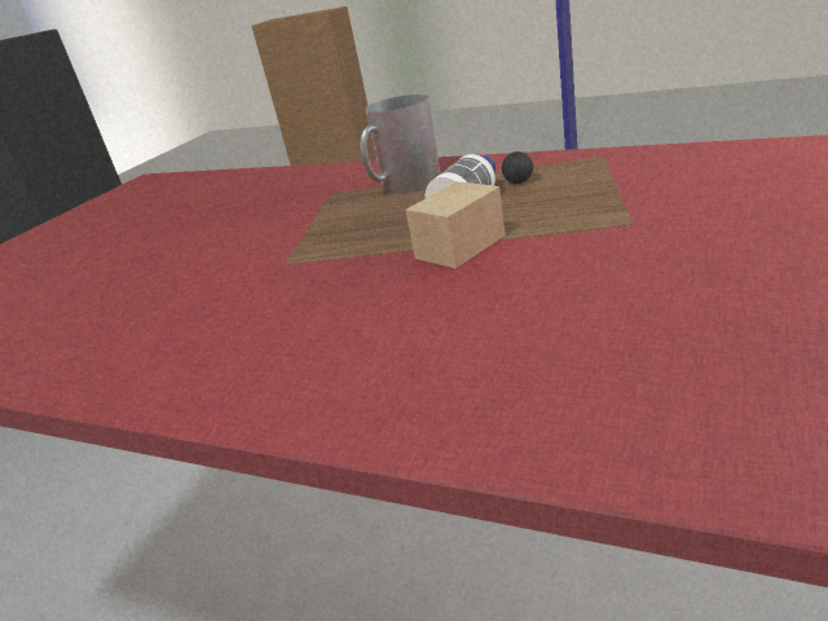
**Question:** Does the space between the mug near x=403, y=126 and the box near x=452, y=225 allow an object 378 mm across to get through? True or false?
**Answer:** False.

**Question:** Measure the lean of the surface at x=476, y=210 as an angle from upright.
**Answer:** 1°.

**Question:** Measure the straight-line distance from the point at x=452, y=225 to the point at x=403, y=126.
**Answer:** 273 mm.

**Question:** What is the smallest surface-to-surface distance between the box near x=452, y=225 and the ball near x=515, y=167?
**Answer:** 132 mm.

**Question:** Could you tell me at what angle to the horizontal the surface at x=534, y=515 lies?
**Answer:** 90°.

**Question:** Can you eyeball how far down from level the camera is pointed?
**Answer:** 29°.

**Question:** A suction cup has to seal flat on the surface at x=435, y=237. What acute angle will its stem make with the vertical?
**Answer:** 90°.

